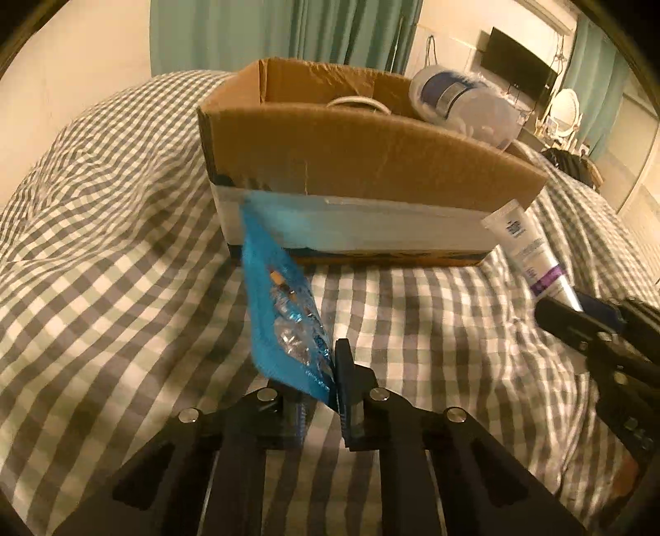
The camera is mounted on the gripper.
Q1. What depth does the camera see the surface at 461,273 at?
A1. 18.2 cm.

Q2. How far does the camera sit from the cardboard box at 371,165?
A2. 10.2 cm.

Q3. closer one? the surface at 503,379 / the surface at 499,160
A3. The surface at 499,160.

